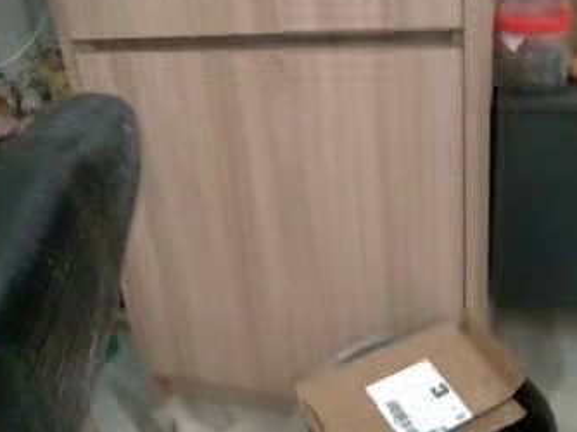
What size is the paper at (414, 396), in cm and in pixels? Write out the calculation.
Actual size ≈ 8.2 cm
Endpoints: (398, 372), (436, 428)
Apparent size = sqrt((436 - 398)^2 + (428 - 372)^2) = 68 px
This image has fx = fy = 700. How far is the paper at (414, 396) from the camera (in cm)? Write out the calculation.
Distance from the camera = focal length * actual size / apparent size = 700 * 8.2 / 68 = 84.4 cm
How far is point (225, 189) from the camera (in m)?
1.01
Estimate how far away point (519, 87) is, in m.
0.99
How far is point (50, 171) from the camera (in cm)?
7.2
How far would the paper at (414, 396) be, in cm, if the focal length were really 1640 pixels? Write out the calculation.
Distance from the camera = focal length * actual size / apparent size = 1640 * 8.2 / 68 = 197.8 cm
